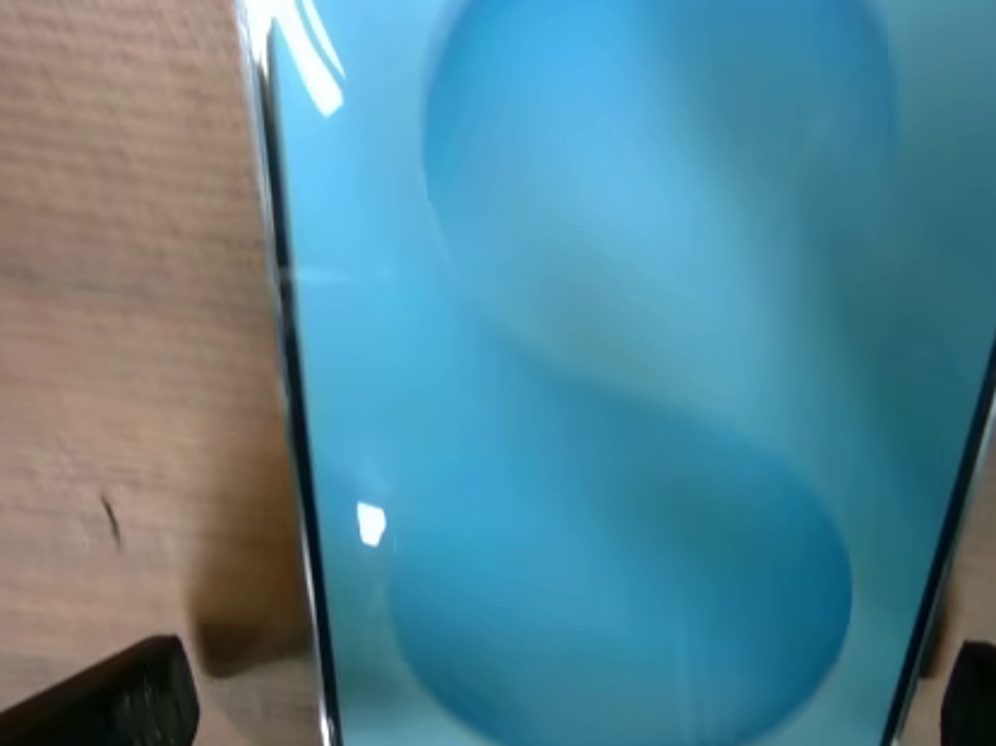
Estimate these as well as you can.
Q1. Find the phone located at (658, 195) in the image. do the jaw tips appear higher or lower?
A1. The jaw tips are lower in the image.

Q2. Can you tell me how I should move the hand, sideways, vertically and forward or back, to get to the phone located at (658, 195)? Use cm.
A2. I'd say 0.8 centimetres right, 5.7 centimetres up and 0.6 centimetres forward.

